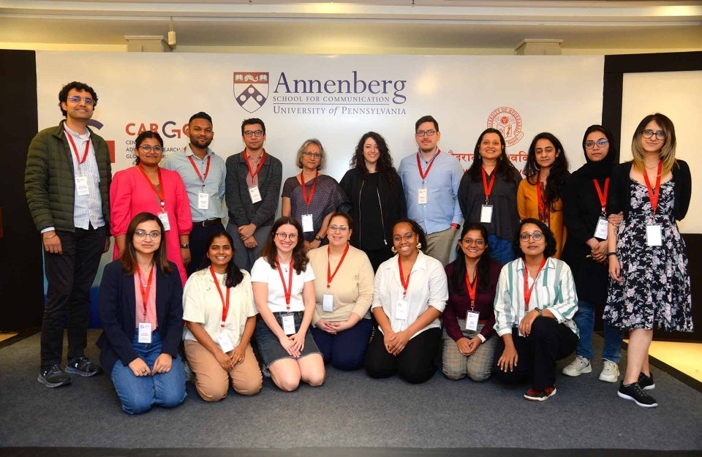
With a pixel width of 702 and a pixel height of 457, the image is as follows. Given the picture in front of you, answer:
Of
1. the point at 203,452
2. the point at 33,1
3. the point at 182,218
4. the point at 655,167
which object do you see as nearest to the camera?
the point at 203,452

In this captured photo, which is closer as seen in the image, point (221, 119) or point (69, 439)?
point (69, 439)

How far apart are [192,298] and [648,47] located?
17.3 feet

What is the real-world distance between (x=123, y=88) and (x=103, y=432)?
3.24 m

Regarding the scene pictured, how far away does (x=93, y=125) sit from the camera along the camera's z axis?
4609 mm

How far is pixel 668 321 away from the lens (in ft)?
9.05

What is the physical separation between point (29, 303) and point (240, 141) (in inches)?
95.0

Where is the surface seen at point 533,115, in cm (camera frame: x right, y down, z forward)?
(169, -105, 469)

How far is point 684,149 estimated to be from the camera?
4.61m

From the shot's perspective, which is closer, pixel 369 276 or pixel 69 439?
pixel 69 439

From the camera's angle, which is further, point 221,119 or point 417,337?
point 221,119

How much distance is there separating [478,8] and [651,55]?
1.63 meters

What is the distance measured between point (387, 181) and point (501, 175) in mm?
827

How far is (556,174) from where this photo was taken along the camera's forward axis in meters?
3.51

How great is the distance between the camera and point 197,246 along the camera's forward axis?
145 inches

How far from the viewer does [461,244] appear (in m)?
3.34

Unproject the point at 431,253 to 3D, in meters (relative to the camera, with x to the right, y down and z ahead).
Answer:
(0.62, 0.19, 3.86)

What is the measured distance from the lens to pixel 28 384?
10.2 feet

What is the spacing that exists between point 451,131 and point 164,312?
304 cm

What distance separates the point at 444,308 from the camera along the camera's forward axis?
3.32 m

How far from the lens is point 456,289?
3.33 m

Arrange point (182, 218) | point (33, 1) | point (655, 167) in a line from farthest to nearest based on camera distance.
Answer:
point (33, 1), point (182, 218), point (655, 167)

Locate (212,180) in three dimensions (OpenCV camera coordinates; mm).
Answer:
(-1035, -355, 3771)
